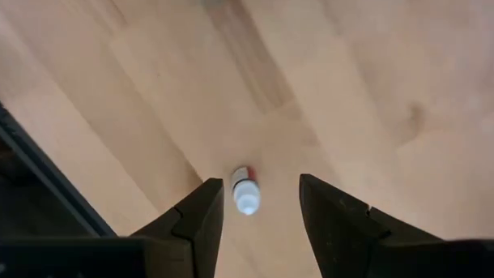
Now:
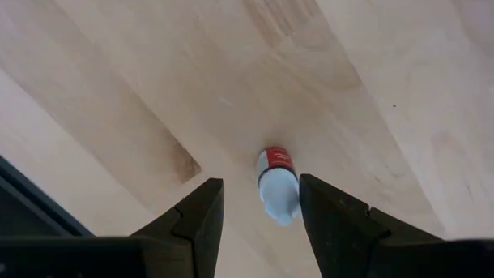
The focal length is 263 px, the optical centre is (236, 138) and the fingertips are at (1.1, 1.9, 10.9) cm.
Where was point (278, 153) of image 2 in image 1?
[250, 171]
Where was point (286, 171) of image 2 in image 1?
[253, 183]
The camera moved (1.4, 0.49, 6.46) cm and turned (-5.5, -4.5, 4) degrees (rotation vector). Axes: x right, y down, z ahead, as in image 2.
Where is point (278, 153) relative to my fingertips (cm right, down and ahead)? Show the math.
Same point in image 1: (250, 171)
Lens distortion: small
Corrected for the turn = (250, 171) rotated by (5.5, 4.5, -4) degrees = (272, 144)
Disparity in y = 144 - 153 = -9 px, too small to triangulate
Depth ≈ 13.0 cm
Right of the camera = (x - centre x) * depth / focal length = (278 - 236) * 13.0 / 263 = 2.1 cm
Down from the camera = (y - centre y) * depth / focal length = (153 - 138) * 13.0 / 263 = 0.7 cm
From the fingertips = (right, down, depth) - fingertips = (2.1, 0.7, 13.0) - (1.1, 1.9, 10.9) = (1.0, -1.2, 2.1) cm
Between the fingers? no
